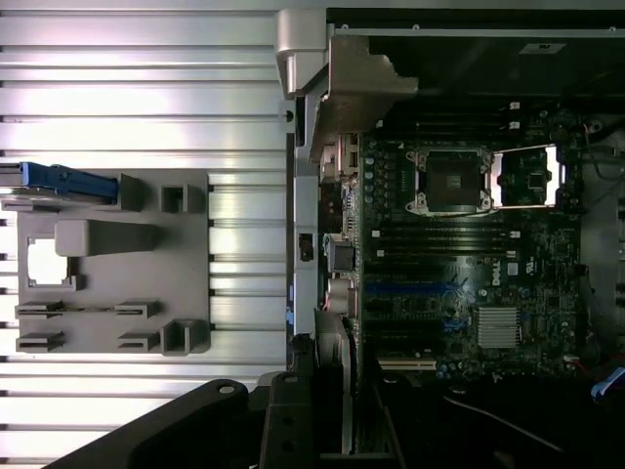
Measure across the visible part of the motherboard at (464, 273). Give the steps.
True span ≈ 25.6 cm
Edges: (459, 144), (469, 378)
Span in the image = √((469 - 459)² + (378 - 144)²) = 234 px
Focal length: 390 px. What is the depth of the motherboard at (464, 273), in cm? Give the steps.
Distance from the camera = focal length × true span / span in the image = 390 × 25.6 / 234 = 42.7 cm
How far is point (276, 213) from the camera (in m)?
0.436
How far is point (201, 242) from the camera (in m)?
0.435
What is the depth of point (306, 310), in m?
0.270
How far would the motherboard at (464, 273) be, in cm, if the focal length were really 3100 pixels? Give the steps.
Distance from the camera = focal length × true span / span in the image = 3100 × 25.6 / 234 = 339.1 cm
